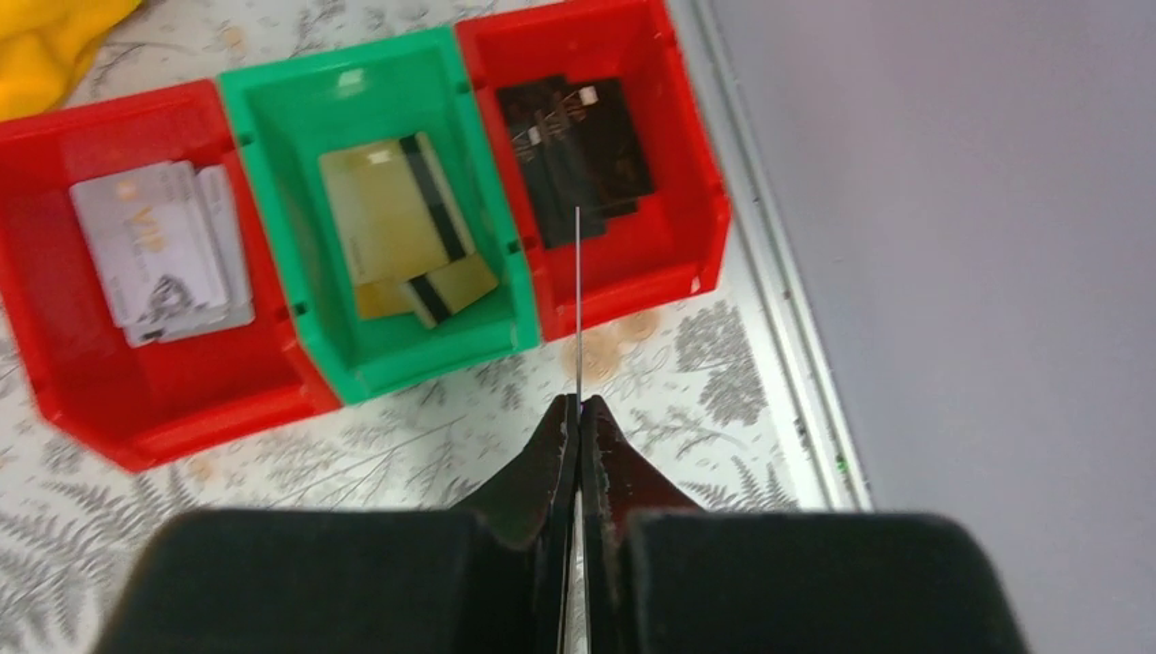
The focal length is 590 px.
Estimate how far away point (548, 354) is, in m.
0.40
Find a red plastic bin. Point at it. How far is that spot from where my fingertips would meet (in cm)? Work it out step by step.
Where the fingertips would meet: at (580, 406), depth ~ 14.9 cm
Red plastic bin: at (158, 401), depth ~ 34.9 cm
Ahead = object depth - fingertip depth = 34.9 - 14.9 = 20.0 cm
Right of the fingertips ~ -25.3 cm
Down from the fingertips ~ 2.2 cm
Distance = sqrt(ahead**2 + right**2 + down**2) = sqrt(20.0**2 + (-25.3)**2 + 2.2**2) = 32.3 cm
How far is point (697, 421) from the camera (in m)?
0.41
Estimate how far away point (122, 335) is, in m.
0.34
